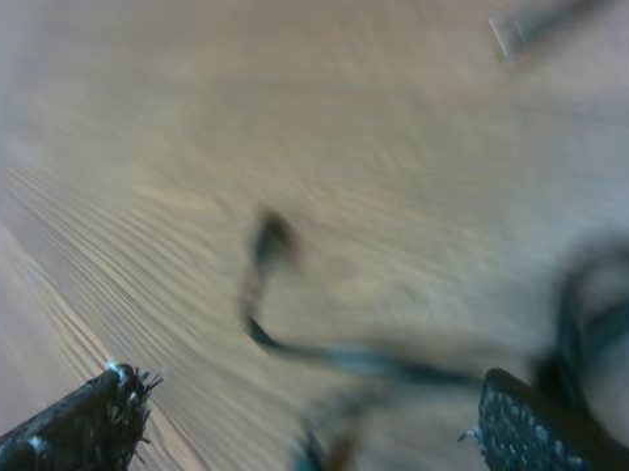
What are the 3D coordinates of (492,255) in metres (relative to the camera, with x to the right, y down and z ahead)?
(0.065, 0.007, 0.154)

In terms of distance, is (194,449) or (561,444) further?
(194,449)

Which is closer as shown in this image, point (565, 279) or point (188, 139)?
point (565, 279)

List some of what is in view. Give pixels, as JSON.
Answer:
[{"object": "cable strand", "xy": [292, 349]}]

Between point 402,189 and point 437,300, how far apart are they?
0.163 ft

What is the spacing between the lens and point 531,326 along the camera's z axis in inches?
5.56

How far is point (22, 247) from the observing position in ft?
1.286

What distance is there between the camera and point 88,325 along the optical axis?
0.295m

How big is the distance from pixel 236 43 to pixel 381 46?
0.115 metres

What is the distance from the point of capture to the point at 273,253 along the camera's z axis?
8.44 inches

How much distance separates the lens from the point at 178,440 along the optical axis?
0.219 meters

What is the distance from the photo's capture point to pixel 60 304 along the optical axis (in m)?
0.325

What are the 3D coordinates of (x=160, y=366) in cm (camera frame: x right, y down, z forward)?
(-8.7, 7.5, 24.1)

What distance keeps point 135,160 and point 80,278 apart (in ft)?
0.320

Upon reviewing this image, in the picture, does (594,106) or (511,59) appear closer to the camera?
(594,106)

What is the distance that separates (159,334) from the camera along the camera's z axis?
0.818 feet

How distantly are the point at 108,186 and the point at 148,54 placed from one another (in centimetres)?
11.4

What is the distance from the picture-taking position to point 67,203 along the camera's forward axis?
0.362m
